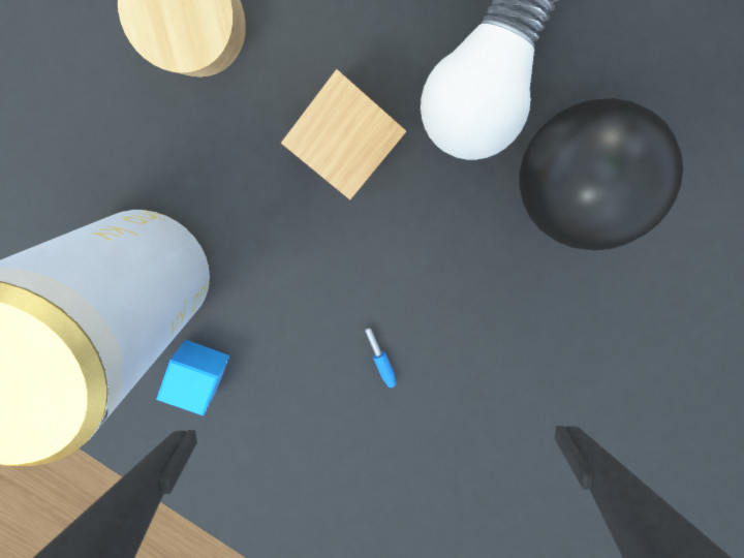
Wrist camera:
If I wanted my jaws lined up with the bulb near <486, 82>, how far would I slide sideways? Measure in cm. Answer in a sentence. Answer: I need to move sideways to line up with the bulb near <486, 82>, and the move is 4.5 cm right.
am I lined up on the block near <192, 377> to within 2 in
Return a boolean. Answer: False
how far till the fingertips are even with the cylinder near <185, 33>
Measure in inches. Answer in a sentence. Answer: The approach depth from the fingertips to the cylinder near <185, 33> is about 4.3 in.
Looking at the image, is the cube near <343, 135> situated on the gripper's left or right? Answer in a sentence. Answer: Measured against the claw, the cube near <343, 135> lies left.
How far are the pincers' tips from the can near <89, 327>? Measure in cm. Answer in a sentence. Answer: The can near <89, 327> lies roughly 9.5 cm from the fingertips.
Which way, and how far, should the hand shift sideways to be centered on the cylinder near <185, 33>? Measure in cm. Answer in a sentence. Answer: The arm's lateral step to align the jaws with the cylinder near <185, 33> is 8.0 cm left.
